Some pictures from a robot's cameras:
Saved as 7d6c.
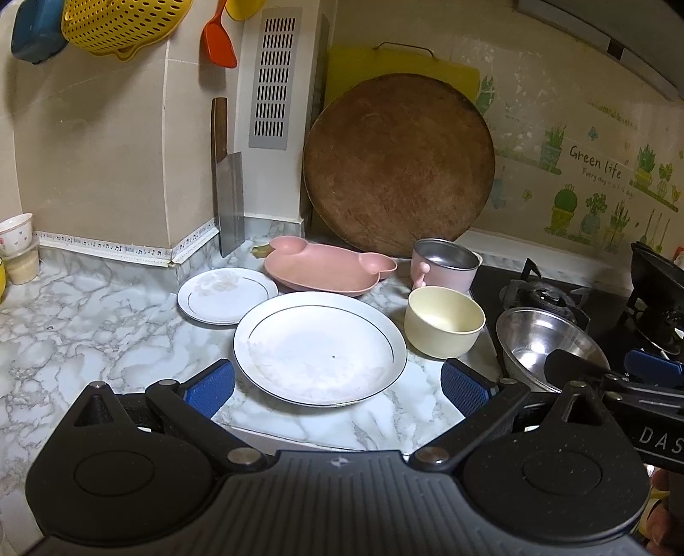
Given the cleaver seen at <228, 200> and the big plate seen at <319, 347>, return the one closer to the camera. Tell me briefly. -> The big plate is nearer the lens.
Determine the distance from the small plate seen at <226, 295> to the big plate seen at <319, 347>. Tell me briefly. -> 7.6 in or so.
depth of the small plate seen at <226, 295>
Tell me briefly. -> 19.6 in or so.
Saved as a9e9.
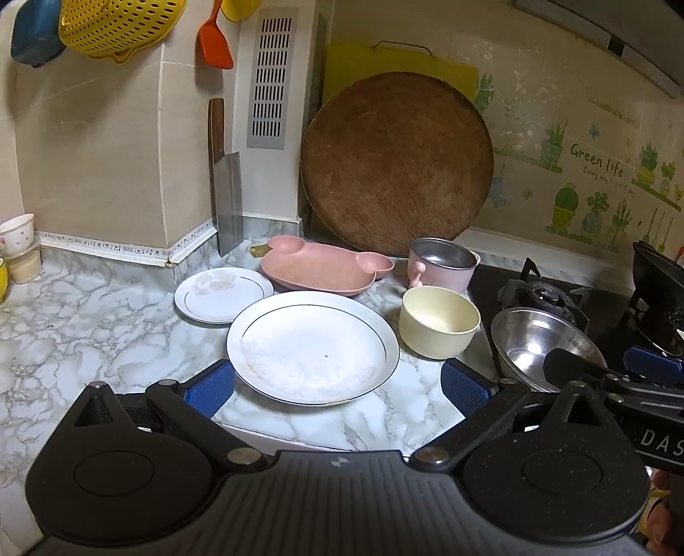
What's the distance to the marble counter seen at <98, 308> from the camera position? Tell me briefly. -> I'd say 16.6 in.
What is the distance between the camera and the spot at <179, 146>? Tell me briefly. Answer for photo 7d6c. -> 16.3 in or so.
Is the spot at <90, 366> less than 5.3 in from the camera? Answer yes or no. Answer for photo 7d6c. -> No.
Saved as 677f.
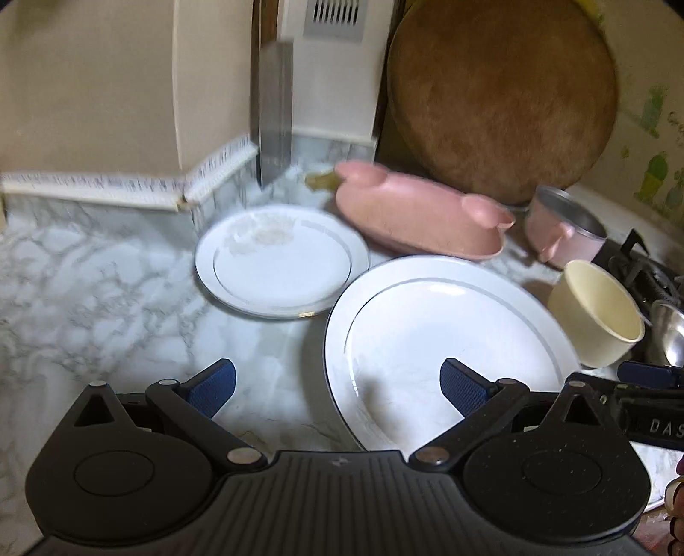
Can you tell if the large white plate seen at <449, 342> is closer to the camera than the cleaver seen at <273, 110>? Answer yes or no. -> Yes.
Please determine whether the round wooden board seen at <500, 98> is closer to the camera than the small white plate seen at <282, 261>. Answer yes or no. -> No.
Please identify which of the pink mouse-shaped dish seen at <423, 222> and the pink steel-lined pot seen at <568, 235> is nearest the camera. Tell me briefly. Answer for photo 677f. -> The nearer one is the pink steel-lined pot.
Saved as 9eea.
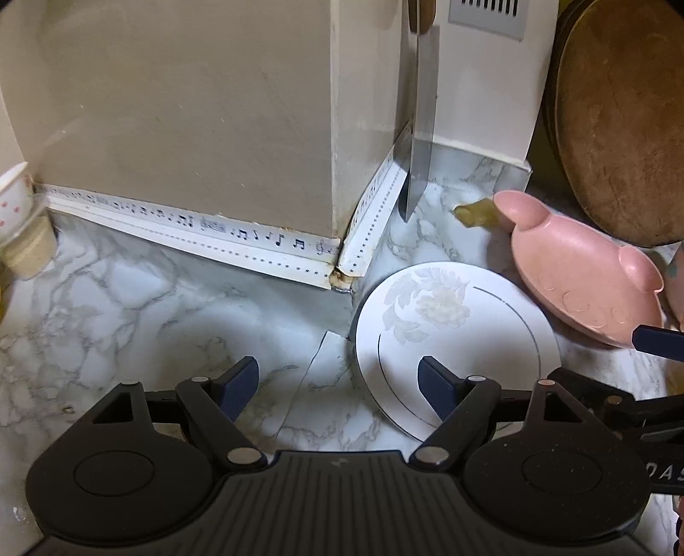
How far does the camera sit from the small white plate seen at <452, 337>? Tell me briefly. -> About 9.1 in from the camera.
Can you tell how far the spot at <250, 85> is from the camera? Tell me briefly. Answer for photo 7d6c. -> 21.2 in, roughly.
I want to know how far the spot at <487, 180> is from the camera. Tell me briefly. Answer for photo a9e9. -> Depth: 23.0 in.
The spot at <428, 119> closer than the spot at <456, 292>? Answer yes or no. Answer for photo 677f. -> No.
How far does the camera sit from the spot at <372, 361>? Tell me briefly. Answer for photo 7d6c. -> It's about 15.4 in away.
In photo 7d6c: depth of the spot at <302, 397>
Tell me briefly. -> 12.7 in from the camera.
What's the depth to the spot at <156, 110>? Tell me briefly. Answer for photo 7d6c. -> It's roughly 13.6 in from the lens.
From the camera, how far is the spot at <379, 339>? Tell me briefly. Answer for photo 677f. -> It's 9.1 in away.
